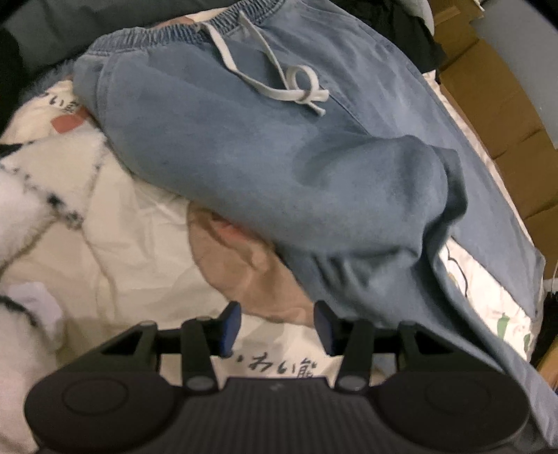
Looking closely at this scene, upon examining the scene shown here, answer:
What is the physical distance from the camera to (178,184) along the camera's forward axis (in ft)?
0.53

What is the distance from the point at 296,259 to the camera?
0.665 ft

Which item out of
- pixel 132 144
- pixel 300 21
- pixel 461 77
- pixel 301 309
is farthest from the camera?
pixel 461 77

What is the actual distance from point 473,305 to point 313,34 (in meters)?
0.46

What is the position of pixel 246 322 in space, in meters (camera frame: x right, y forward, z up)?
(-0.027, 0.187, -0.065)

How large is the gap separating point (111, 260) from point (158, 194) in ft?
0.20

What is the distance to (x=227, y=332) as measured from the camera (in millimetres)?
99

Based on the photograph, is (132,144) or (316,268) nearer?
(132,144)

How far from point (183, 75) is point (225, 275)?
0.18 m

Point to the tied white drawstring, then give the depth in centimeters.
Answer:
(289, 91), 21.3 centimeters

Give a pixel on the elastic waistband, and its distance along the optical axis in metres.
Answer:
[167,35], 0.192 metres

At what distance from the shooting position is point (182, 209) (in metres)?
0.18

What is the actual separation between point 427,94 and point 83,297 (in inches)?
22.49

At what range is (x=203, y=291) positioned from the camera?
17.8 cm

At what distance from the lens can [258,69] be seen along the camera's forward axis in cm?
22.7

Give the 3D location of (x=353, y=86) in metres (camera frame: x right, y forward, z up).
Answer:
(0.091, 0.282, 0.190)

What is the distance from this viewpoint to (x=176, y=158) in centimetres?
15.1

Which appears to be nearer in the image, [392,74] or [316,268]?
[316,268]

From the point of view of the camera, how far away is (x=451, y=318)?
241 millimetres
